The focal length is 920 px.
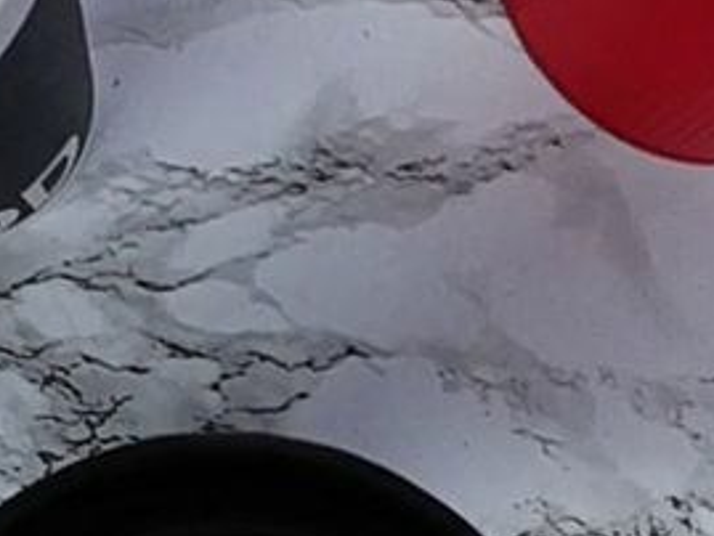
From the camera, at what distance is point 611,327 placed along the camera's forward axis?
226 millimetres

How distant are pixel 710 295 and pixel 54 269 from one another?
0.549ft

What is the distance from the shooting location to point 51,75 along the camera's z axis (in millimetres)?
155

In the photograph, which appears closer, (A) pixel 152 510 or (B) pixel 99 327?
(A) pixel 152 510

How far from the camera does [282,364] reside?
0.701 ft

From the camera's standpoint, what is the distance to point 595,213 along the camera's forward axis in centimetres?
23.2

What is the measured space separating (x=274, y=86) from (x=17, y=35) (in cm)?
10.5

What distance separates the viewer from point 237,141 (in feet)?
0.733

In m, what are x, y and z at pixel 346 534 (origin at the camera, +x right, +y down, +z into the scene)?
(-0.001, 0.028, 0.093)

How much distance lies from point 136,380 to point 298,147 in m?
0.069

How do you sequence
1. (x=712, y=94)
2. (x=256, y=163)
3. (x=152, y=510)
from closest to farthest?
(x=152, y=510), (x=712, y=94), (x=256, y=163)

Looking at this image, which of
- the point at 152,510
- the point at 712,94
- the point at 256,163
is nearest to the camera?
the point at 152,510

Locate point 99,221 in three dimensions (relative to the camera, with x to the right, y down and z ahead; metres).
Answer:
(-0.062, -0.012, 0.215)

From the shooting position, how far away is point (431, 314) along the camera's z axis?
0.724 ft

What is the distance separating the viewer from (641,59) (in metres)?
0.204

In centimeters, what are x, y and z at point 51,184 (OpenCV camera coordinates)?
(-6.6, -1.9, 19.3)

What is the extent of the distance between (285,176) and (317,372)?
0.159ft

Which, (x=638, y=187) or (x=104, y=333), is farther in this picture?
(x=638, y=187)

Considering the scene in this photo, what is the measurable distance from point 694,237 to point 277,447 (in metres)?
0.169

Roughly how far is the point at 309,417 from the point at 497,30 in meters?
0.113

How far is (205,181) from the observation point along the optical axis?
0.220 metres

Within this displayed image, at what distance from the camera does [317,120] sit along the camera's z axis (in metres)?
0.227

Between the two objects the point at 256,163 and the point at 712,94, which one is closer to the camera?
the point at 712,94
